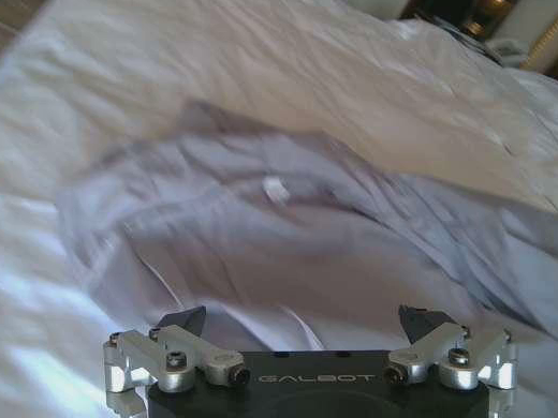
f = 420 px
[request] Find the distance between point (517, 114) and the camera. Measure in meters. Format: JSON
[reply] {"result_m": 1.184}
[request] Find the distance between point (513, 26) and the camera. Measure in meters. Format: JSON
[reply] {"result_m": 2.559}
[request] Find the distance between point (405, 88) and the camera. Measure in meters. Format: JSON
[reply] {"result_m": 1.119}
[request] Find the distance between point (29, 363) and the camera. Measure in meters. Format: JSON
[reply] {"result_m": 0.267}
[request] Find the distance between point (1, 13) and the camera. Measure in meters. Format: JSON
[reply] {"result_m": 1.767}
